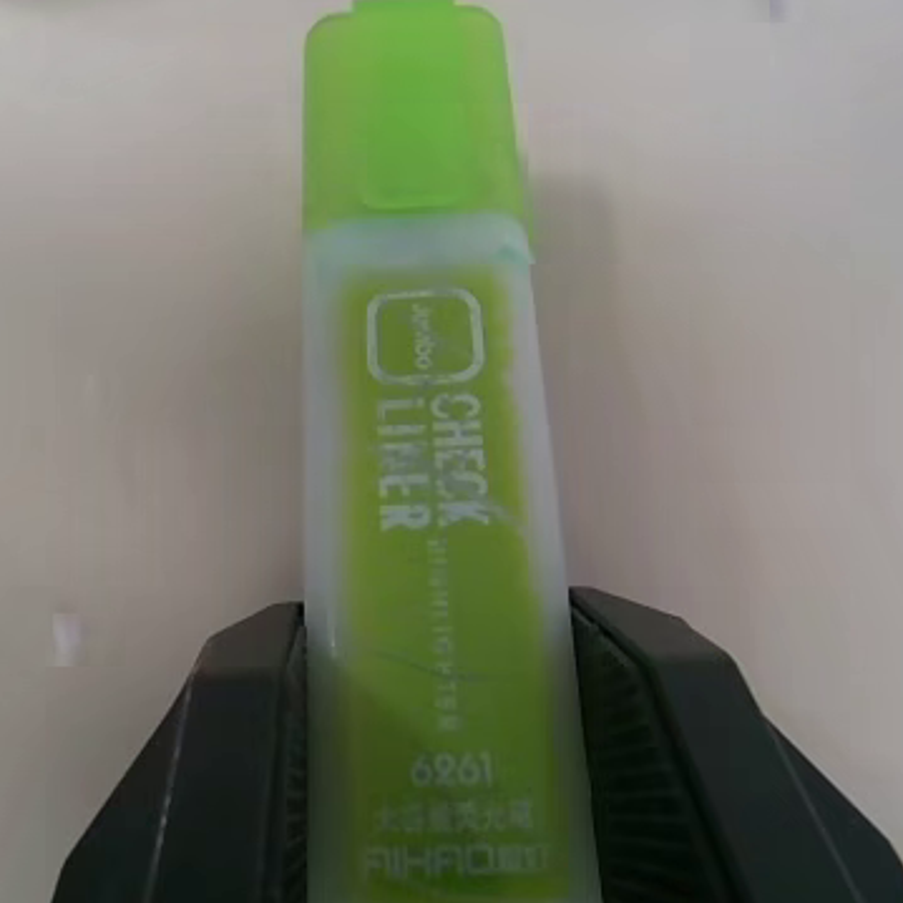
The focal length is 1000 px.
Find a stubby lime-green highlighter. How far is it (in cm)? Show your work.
Pixel: (431, 521)
Edges: (308, 500), (557, 497)
Size in pixels = sqrt((557 - 308)^2 + (500 - 497)^2) = 249 px
Actual size ≈ 2.2 cm
Distance = focal length * actual size / size in pixels = 1000 * 2.2 / 249 = 8.8 cm
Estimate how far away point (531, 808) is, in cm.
7.9
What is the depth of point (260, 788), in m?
0.07
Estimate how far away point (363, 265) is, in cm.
9.7
